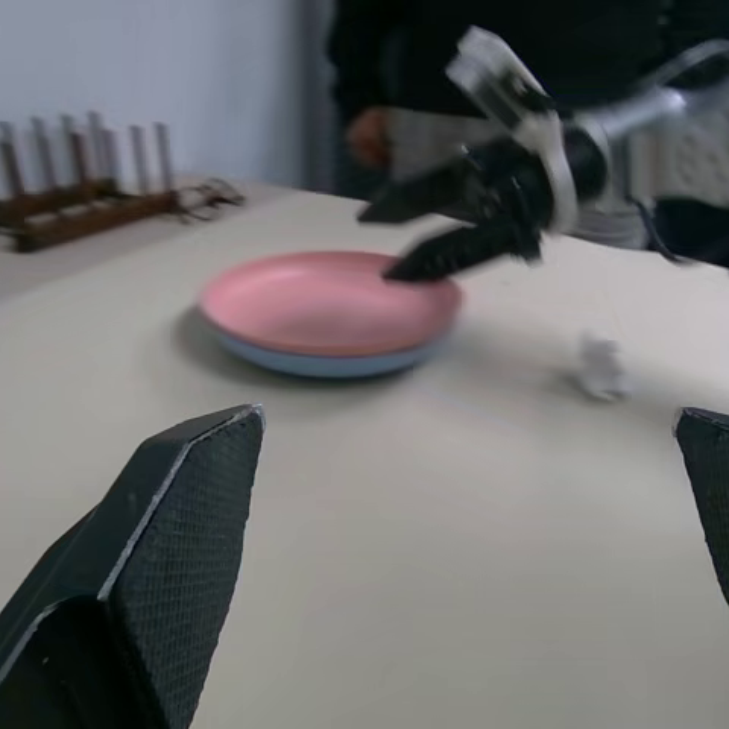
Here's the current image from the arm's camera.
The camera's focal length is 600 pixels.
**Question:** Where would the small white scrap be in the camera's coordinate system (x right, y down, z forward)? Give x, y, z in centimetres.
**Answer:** (13.0, 0.6, 41.2)

